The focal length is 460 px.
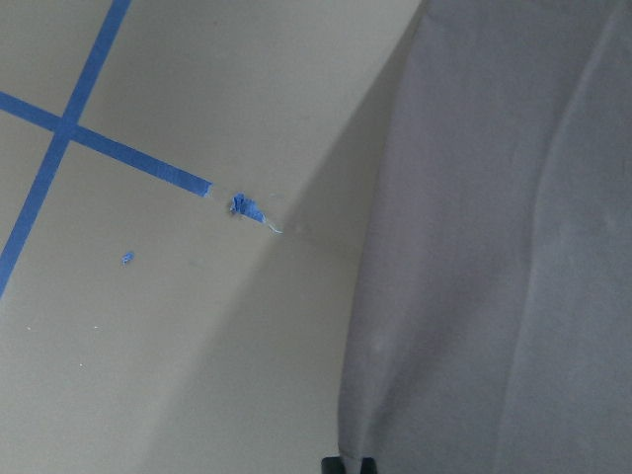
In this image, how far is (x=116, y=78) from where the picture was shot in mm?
277

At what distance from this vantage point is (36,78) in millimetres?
276

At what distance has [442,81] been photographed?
0.909 ft

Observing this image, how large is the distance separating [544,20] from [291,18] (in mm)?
152

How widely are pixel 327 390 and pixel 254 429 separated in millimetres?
51

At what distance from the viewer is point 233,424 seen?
28.2 centimetres

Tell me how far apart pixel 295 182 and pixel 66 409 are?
0.198 m

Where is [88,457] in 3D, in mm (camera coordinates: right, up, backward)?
(-140, -134, -282)

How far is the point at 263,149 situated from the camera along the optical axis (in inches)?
10.98

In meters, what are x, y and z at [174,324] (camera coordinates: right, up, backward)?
(-0.087, -0.052, -0.280)

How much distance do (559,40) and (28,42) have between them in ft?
1.052

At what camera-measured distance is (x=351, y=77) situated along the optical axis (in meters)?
0.278

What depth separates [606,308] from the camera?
0.910 ft

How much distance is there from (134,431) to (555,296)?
0.269m

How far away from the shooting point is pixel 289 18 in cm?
27.7

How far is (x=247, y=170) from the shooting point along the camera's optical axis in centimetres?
27.9

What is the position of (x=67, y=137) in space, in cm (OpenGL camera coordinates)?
(-15.0, 6.2, -27.7)

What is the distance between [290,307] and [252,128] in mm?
111
